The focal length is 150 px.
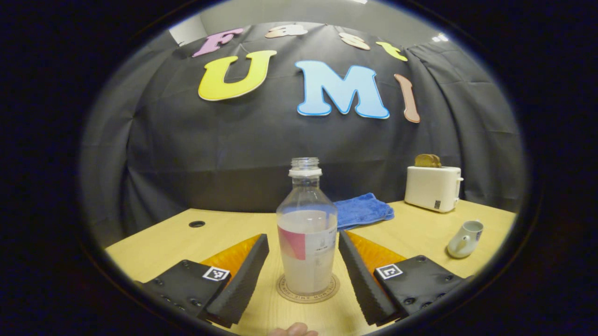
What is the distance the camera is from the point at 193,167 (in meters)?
0.473

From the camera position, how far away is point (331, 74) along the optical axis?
1.527 feet

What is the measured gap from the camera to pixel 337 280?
0.551 ft

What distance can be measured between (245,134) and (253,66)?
356 millimetres

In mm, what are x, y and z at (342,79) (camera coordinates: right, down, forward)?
(175, -412, 469)

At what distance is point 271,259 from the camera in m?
0.247

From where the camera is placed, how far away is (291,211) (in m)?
0.131

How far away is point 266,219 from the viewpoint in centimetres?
46.3

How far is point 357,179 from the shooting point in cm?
50.8

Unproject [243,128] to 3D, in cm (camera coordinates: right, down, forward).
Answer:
(-19.0, -16.9, 47.2)

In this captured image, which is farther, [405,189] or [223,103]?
[405,189]

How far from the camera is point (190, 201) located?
0.499m

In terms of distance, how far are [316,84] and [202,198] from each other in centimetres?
66.1

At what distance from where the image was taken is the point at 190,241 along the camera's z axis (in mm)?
271

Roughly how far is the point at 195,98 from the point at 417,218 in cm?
96.5

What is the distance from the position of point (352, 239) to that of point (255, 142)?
44.8cm

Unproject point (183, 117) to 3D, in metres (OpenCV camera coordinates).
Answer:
(-0.482, -0.255, 0.447)

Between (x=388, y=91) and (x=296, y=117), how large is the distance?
0.452 m

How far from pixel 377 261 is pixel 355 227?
0.322 m
